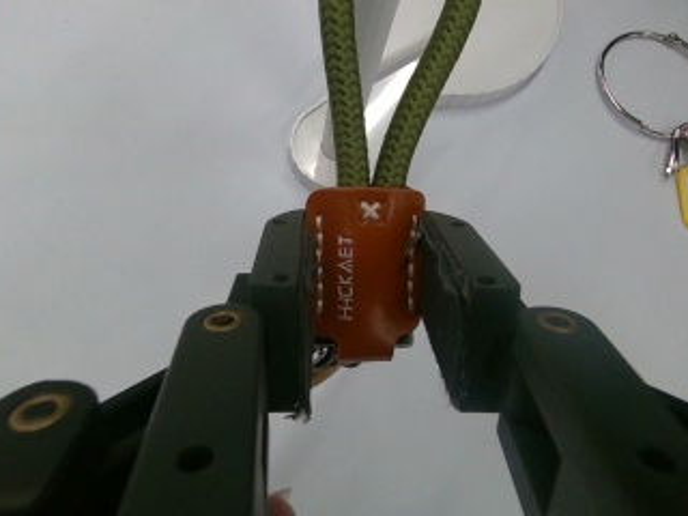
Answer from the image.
Q: Is distance camera to the point at (570, 461) smaller than 4.2 centimetres? (yes/no)
A: no
Q: Let me know the depth of the point at (246, 155). Roughly is fine. Spell it out.
A: twenty-nine centimetres
Q: Could you check which is nearer to the camera, the point at (674, 31) or the point at (52, 222)?
A: the point at (52, 222)
Q: Need depth of the point at (185, 379) from the camera. Roughly is fine. Spell it out.
A: six centimetres
Q: Check whether the distance from the camera to the point at (29, 61) is below 20 centimetres. (yes/no)
A: no
Q: I need the actual distance from the point at (29, 61) to the point at (246, 155), not the on-screen one. Roughly is fine. Spell it out.
A: fifteen centimetres
Q: Where along the depth axis is the point at (9, 321), counting from the camera? Roughly is fine. Spell it out.
A: twenty-five centimetres
